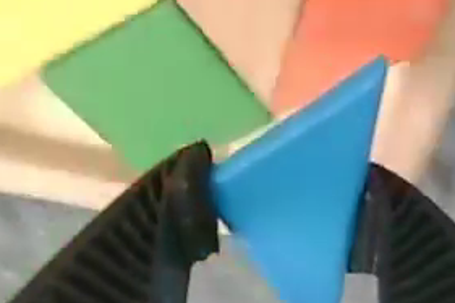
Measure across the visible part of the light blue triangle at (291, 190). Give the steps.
Real size ≈ 2.5 cm
Edges: (214, 174), (359, 204)
Apparent size = √((359 - 214)² + (204 - 174)²) = 148 px
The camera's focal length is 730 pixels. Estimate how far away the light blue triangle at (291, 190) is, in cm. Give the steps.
Distance = focal length · real size / apparent size = 730 · 2.5 / 148 = 12.3 cm
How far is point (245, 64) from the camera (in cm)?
15.9
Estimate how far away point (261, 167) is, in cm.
12.1
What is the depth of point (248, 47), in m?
0.157
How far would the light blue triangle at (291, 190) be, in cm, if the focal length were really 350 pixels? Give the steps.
Distance = focal length · real size / apparent size = 350 · 2.5 / 148 = 5.9 cm
